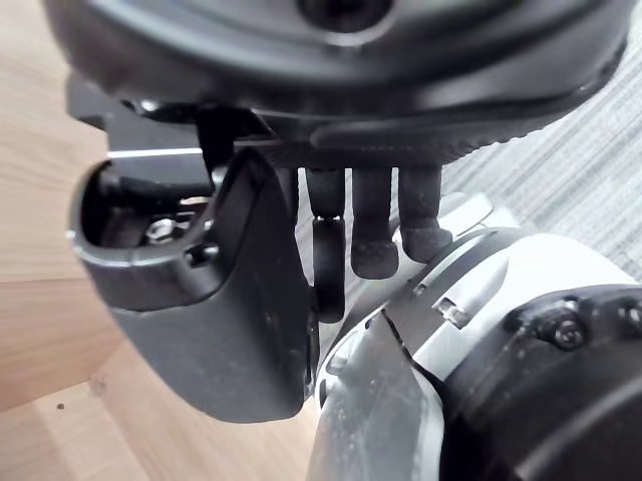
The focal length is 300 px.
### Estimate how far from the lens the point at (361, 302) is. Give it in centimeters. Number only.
16

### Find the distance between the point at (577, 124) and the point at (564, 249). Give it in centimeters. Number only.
61

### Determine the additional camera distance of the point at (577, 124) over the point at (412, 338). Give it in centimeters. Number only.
43

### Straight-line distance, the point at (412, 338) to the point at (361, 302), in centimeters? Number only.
6

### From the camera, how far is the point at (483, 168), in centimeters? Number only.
58

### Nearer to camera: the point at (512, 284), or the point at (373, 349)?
point at (512, 284)

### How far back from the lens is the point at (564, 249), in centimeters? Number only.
10

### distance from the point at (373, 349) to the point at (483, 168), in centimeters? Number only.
57

